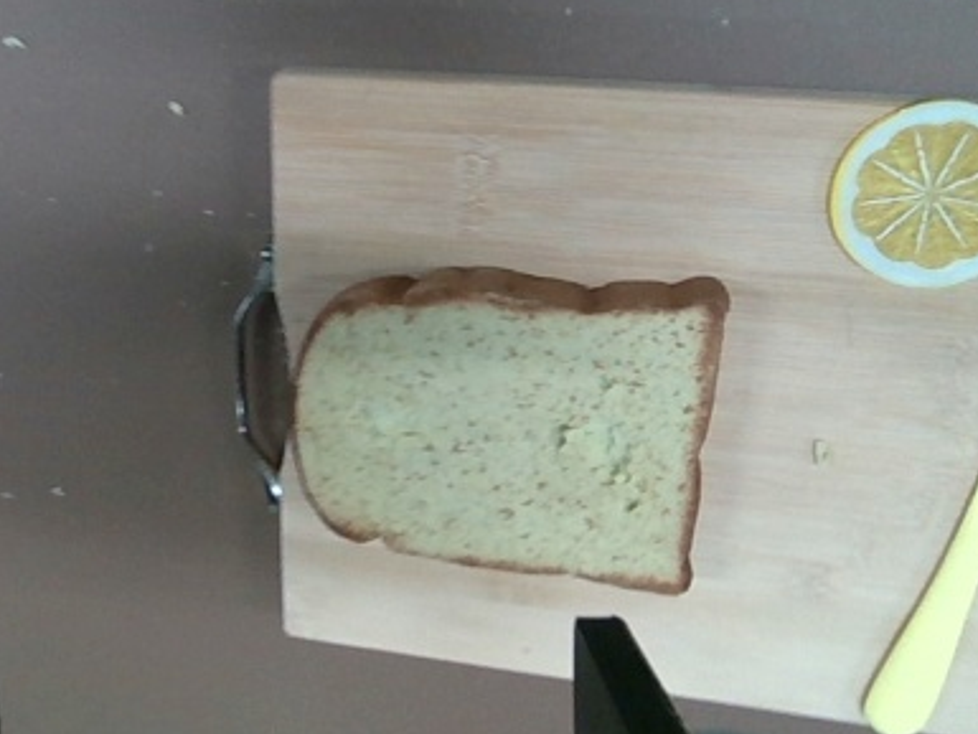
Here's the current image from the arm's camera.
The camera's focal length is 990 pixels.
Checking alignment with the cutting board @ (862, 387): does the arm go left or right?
Right, as far as I can tell.

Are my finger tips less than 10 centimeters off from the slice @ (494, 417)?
No

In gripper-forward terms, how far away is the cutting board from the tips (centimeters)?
Something like 16.0 centimeters.

